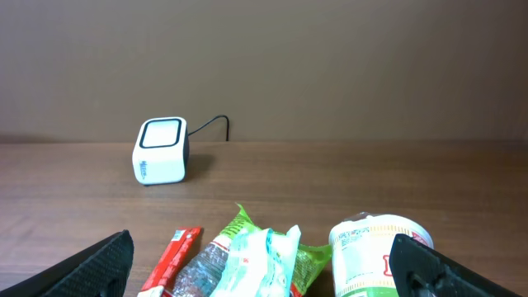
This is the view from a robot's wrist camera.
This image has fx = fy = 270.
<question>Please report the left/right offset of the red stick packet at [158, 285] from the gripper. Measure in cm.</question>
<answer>Should be 10.1 centimetres left.</answer>
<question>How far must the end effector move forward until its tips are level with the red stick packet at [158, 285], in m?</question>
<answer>About 0.107 metres.</answer>
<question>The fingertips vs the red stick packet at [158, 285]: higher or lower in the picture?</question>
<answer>The fingertips are higher in the picture.</answer>
